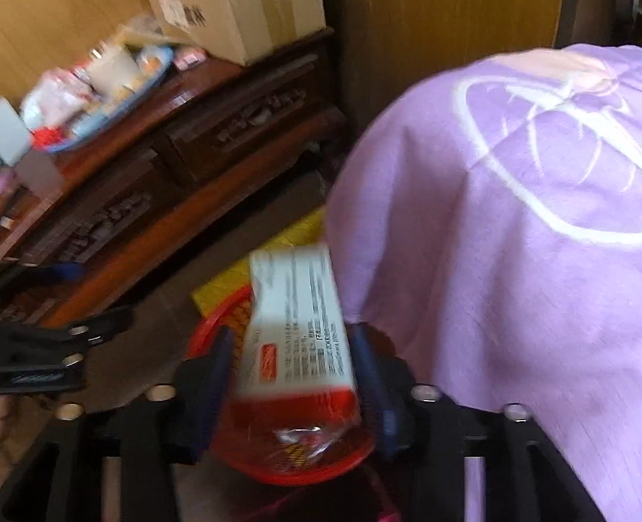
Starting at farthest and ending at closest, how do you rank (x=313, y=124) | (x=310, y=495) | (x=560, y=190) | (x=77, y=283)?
1. (x=313, y=124)
2. (x=77, y=283)
3. (x=310, y=495)
4. (x=560, y=190)

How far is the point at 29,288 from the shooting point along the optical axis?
17.0 centimetres

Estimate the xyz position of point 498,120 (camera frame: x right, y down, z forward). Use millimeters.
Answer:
(104, -79, 150)

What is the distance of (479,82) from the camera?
6.79 inches

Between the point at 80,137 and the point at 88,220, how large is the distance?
5.54 inches

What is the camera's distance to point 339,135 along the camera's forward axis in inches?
28.10

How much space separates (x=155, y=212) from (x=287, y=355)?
1.675ft

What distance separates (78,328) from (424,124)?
240mm

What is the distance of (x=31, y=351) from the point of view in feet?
0.36

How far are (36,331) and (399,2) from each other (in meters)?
0.61

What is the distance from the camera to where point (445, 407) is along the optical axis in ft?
0.23

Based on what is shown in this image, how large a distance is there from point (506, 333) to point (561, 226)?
5.7 cm

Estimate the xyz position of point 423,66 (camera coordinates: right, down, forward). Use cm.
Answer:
(18.4, -33.0, 45.5)

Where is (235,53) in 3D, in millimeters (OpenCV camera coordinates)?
(-131, -331, 416)

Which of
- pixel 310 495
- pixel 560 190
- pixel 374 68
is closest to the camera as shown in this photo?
pixel 560 190

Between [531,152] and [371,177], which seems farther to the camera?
[371,177]

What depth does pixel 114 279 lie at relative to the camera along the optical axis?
52.3 centimetres

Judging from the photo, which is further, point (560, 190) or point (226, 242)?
point (226, 242)

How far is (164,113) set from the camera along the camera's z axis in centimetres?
40.1

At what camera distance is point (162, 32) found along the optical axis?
0.53 m

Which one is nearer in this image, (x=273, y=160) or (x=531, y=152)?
(x=531, y=152)

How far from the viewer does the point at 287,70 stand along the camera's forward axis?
50.0cm

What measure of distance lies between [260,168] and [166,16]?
0.42 meters
